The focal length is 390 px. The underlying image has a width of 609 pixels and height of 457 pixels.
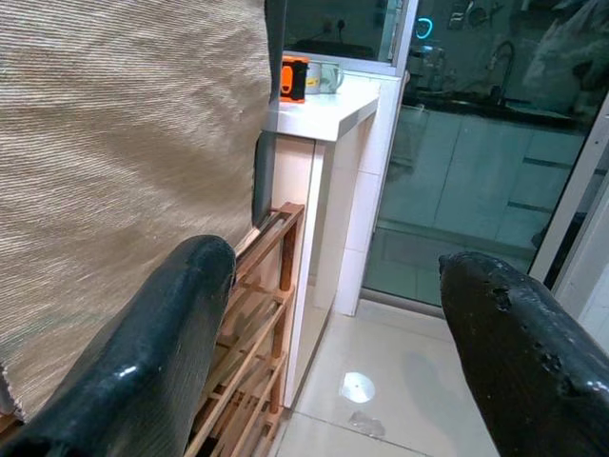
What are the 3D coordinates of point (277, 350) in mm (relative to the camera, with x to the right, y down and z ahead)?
(-58, 274, 824)

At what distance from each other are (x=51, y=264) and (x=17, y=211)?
37 millimetres

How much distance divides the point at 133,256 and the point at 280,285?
504 millimetres

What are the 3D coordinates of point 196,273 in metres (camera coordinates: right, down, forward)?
(-0.021, 0.010, 0.076)

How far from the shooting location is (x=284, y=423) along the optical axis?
3.153 ft

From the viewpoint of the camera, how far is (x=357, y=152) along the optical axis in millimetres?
1018

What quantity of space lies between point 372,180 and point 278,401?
64.7 centimetres

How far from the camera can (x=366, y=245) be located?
1228 millimetres

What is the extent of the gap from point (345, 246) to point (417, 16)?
0.69 metres

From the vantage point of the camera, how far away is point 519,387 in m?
0.07

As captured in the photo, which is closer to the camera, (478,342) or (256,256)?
(478,342)

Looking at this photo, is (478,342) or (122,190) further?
(122,190)

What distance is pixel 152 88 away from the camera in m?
0.26

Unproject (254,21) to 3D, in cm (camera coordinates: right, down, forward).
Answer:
(-4.8, -19.5, 37.4)

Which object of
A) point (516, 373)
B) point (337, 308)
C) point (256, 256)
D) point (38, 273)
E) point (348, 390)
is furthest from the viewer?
point (337, 308)

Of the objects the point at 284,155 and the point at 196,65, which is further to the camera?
the point at 284,155

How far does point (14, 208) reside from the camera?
7.67 inches

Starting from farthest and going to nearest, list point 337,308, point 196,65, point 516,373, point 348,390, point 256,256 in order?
point 337,308 → point 348,390 → point 256,256 → point 196,65 → point 516,373

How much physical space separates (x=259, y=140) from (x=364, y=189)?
72.3 centimetres

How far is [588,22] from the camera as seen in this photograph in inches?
39.65

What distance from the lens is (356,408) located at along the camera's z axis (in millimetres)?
1012

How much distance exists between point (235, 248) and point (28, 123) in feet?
0.94

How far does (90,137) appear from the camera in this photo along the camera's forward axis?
22.2cm
